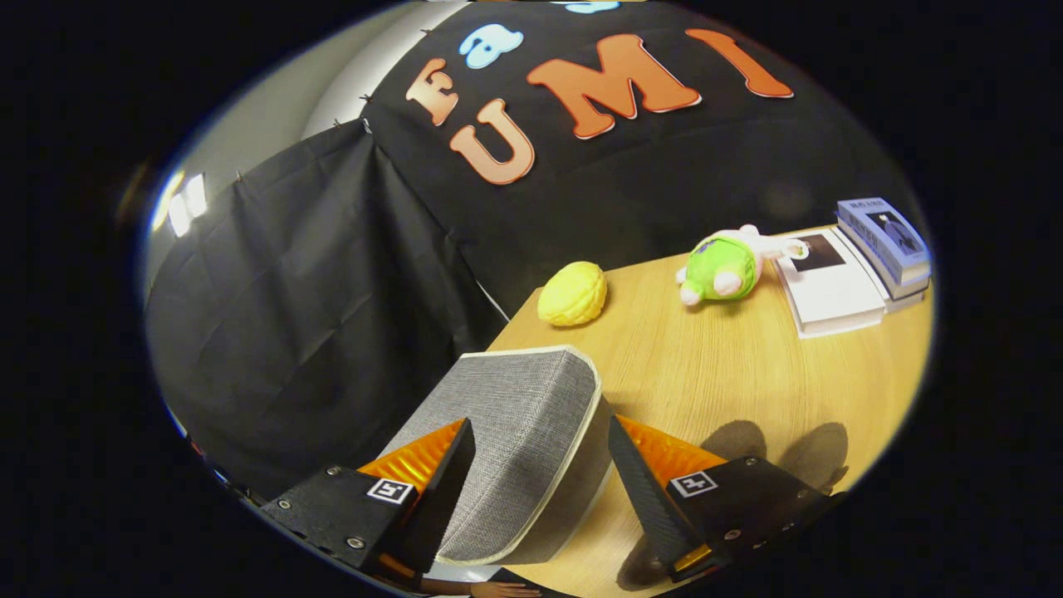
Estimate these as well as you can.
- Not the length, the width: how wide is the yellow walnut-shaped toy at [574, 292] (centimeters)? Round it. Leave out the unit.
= 15
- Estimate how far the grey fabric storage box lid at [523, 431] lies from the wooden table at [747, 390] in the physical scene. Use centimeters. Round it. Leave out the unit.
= 28
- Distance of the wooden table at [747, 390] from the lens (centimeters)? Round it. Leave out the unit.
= 25
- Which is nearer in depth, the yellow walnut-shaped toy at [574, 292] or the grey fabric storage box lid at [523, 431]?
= grey fabric storage box lid
